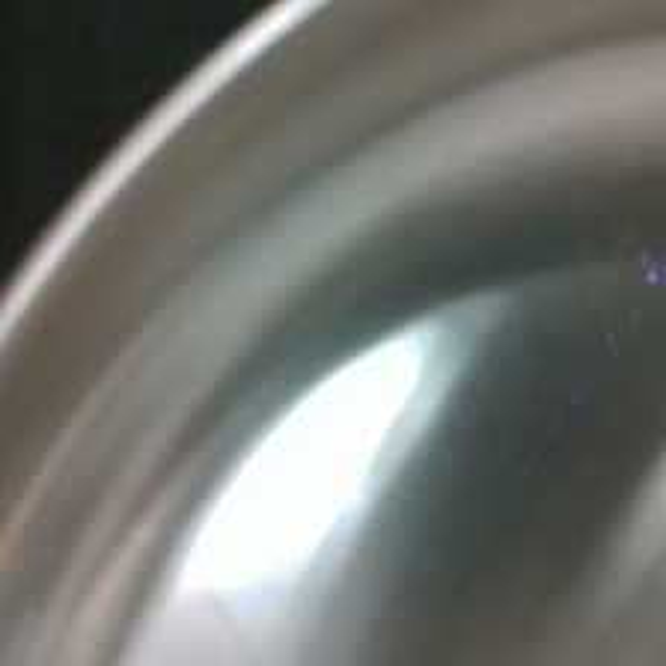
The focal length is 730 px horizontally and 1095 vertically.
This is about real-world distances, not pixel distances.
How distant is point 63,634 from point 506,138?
55 millimetres

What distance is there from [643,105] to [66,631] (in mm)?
67

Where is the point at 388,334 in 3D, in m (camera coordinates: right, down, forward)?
(0.005, 0.000, 0.074)

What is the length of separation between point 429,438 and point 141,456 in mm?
29

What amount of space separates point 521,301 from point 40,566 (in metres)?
0.051

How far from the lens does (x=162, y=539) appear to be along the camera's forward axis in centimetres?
7.5

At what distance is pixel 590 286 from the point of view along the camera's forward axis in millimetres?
73

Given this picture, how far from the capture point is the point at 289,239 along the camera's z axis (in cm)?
7.4

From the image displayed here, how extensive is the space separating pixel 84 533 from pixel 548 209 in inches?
2.01

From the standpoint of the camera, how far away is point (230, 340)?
7.4 cm

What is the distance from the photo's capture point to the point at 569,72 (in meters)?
0.073

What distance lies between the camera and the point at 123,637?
2.96 inches

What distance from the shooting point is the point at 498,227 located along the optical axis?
7.4cm

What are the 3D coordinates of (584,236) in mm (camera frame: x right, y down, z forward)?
(24, -6, 73)

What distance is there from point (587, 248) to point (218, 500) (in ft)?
0.134

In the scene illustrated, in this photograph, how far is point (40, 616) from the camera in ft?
0.239

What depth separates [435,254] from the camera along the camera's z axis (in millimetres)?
74

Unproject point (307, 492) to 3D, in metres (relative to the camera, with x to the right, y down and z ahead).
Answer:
(-0.004, 0.011, 0.075)
